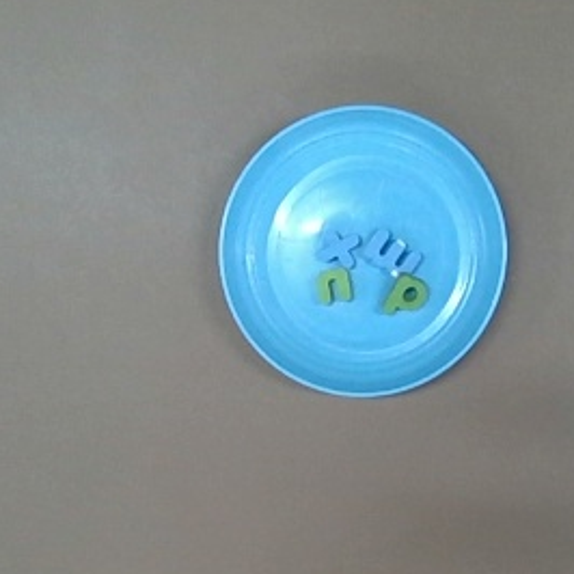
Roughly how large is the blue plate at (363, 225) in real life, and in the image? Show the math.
True size ≈ 19.9 cm
Opposite edges: (363, 106), (363, 395)
Apparent size = 395 - 106 = 289 px
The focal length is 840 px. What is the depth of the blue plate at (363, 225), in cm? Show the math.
Distance from the camera = focal length × true size / apparent size = 840 × 19.9 / 289 = 57.8 cm
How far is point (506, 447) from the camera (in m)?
0.626
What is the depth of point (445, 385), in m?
0.619
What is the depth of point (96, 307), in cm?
61.4
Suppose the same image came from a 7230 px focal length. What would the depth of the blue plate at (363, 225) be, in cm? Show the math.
Distance from the camera = focal length × true size / apparent size = 7230 × 19.9 / 289 = 497.8 cm
